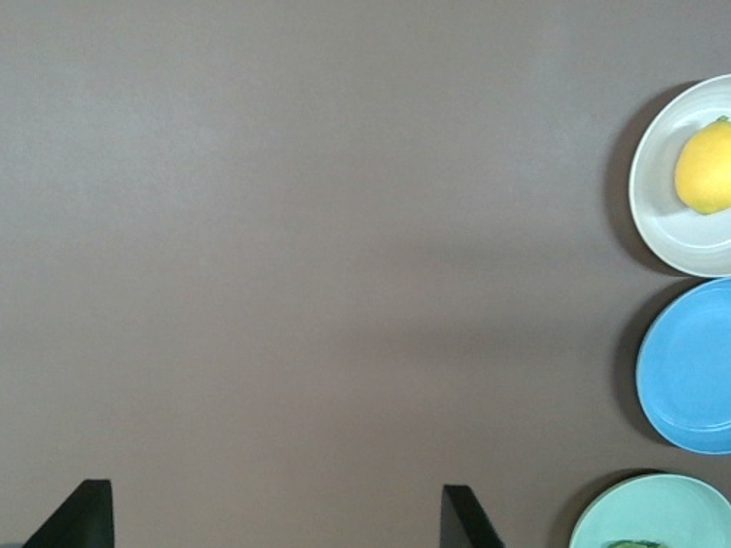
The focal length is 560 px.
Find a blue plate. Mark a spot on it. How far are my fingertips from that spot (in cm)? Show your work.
Where the fingertips would meet: pixel (278, 511), depth ≈ 16.4 cm
Blue plate: pixel (704, 355), depth ≈ 59.8 cm
Ahead = object depth - fingertip depth = 59.8 - 16.4 = 43.4 cm
Right of the fingertips ≈ 43.3 cm
Down from the fingertips ≈ -0.3 cm
Total distance = sqrt(ahead^2 + right^2 + down^2) = sqrt(43.4^2 + 43.3^2 + (-0.3)^2) = 61.3 cm
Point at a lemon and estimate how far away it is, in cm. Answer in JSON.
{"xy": [717, 172], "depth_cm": 50.9}
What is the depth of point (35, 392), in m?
0.59
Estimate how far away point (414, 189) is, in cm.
56.6
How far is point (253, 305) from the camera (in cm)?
58.4
